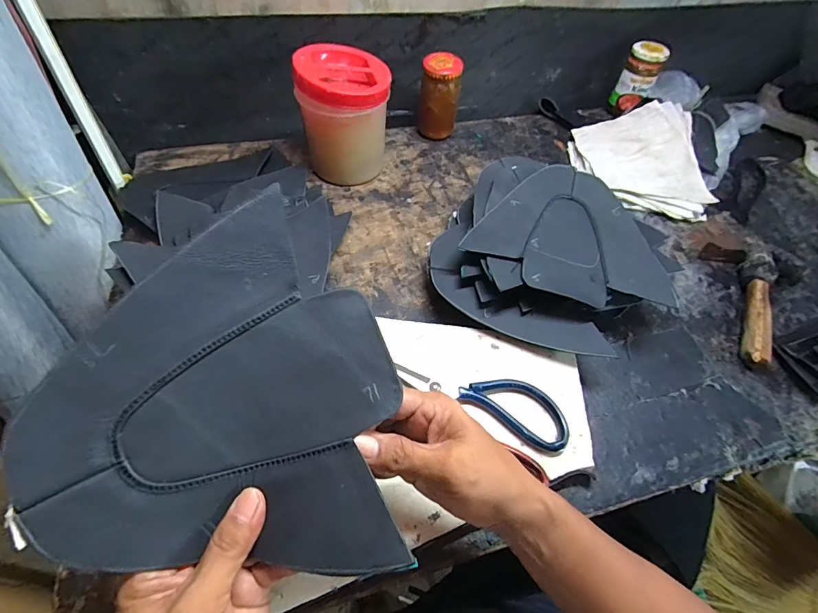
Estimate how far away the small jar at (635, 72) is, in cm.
69.1
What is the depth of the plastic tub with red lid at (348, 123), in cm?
54.2
